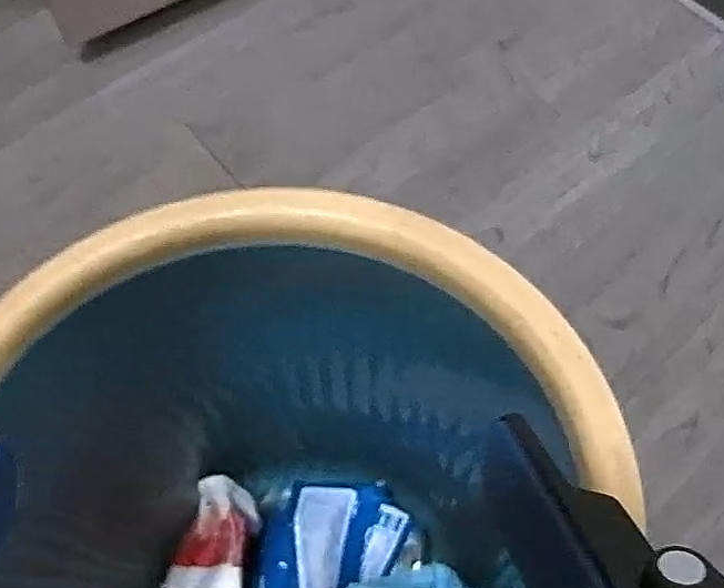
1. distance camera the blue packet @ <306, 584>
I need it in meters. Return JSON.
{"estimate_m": 0.374}
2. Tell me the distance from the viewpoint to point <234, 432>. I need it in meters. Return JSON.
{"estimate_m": 0.382}
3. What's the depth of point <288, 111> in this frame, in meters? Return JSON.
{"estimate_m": 0.667}
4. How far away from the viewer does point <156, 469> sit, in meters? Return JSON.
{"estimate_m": 0.363}
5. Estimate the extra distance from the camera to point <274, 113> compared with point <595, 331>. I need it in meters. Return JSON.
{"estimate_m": 0.143}
